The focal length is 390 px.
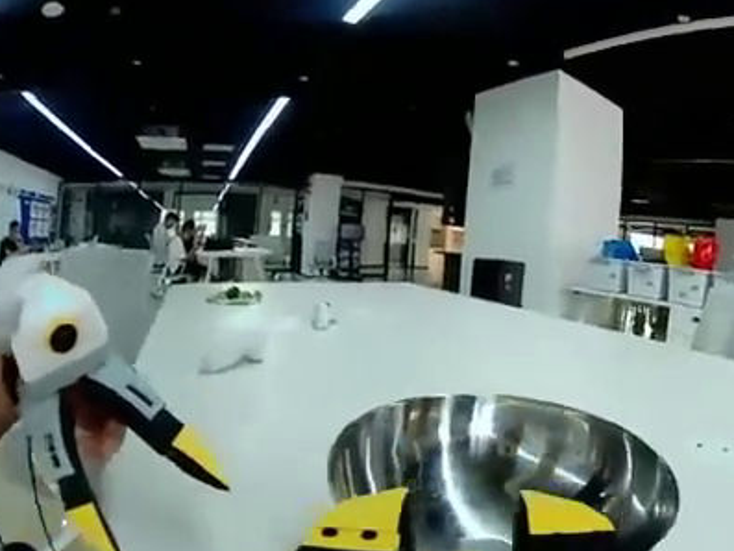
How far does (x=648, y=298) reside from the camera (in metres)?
1.96

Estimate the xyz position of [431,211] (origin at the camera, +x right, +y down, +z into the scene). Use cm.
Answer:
(94.1, -95.4, 571.6)

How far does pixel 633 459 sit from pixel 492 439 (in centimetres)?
10.2

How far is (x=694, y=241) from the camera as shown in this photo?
170.6 centimetres

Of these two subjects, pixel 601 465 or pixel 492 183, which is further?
pixel 492 183

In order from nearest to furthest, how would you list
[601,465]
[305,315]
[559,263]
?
[601,465], [305,315], [559,263]

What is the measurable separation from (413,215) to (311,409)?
5.48m

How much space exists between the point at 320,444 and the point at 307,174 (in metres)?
6.43

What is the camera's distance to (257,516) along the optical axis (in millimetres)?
255

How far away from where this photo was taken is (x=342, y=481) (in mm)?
190

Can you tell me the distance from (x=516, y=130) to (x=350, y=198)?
367.2 centimetres

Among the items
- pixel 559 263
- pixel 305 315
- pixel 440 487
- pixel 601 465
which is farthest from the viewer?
pixel 559 263

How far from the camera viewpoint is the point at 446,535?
20.3cm

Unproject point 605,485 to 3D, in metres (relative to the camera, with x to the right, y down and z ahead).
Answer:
(0.138, 0.128, 0.178)

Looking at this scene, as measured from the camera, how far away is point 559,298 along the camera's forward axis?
2577 millimetres

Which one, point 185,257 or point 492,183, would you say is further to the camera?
point 185,257

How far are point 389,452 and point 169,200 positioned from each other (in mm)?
7037

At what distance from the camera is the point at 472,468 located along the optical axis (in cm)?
24.1

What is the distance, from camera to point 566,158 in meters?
2.59

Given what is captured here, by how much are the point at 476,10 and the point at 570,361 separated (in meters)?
2.72

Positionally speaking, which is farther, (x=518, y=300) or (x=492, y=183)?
(x=492, y=183)

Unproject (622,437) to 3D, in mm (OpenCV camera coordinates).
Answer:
(165, 108, 202)

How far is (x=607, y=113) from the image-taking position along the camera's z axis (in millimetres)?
2793
